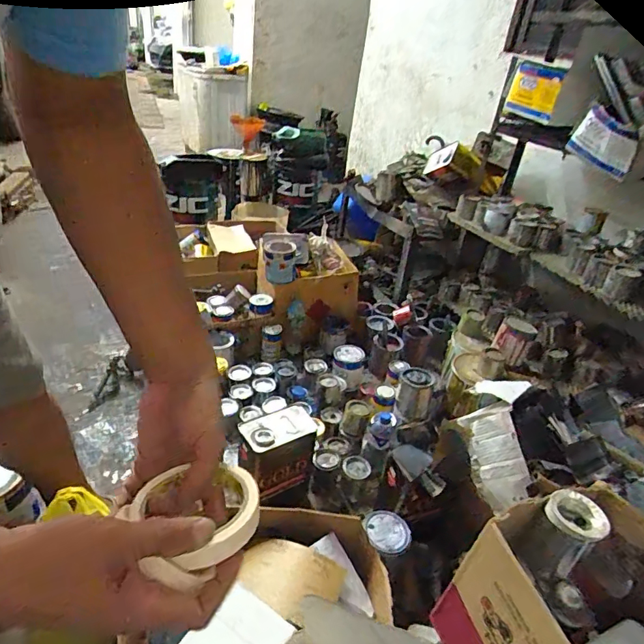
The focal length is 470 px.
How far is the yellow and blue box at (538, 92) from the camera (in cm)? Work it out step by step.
Endpoints: (543, 64), (524, 118)
Actual size ≈ 17.1 cm
Size in the image = √((543 - 524)² + (118 - 64)²) = 57 px
Distance from the camera = focal length · actual size / size in the image = 470 · 17.1 / 57 = 141.0 cm
